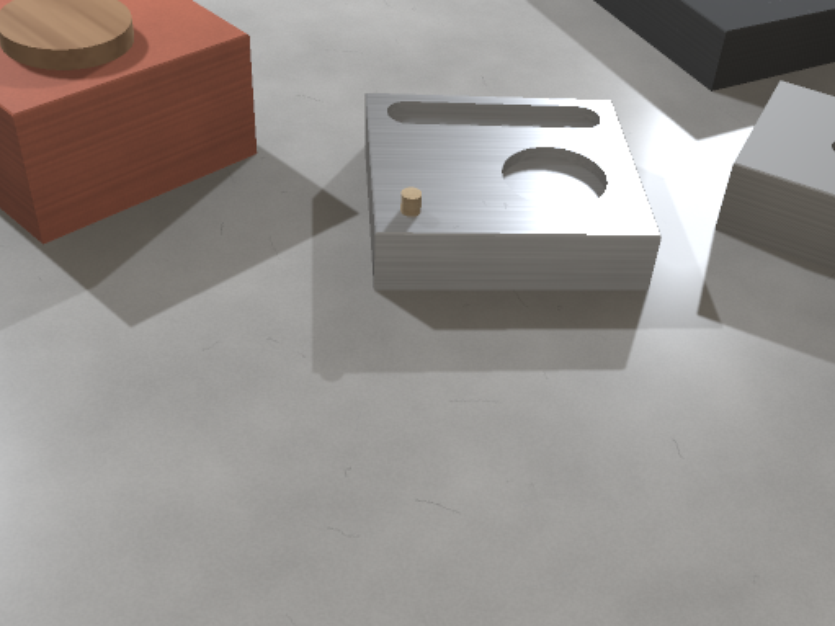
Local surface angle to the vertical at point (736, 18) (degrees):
90
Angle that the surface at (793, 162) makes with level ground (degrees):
0
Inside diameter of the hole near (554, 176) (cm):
3
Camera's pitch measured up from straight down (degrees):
50
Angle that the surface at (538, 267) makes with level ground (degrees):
90
